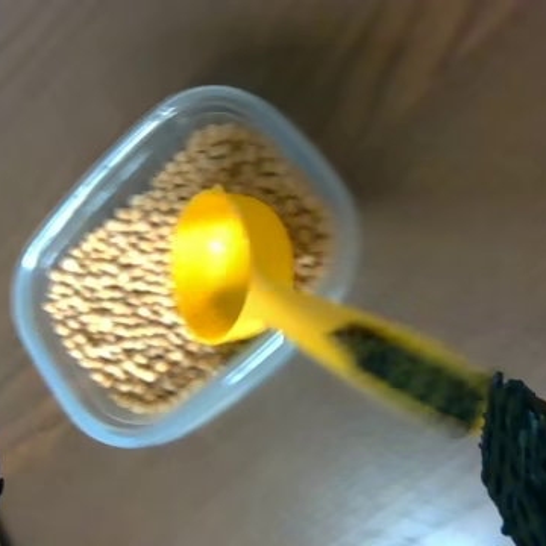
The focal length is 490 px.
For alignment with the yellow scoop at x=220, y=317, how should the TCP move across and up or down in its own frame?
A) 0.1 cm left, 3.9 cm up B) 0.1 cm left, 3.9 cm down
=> B) 0.1 cm left, 3.9 cm down
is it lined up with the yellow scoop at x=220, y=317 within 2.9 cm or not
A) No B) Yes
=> A) No
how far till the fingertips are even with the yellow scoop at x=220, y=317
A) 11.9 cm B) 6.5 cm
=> A) 11.9 cm
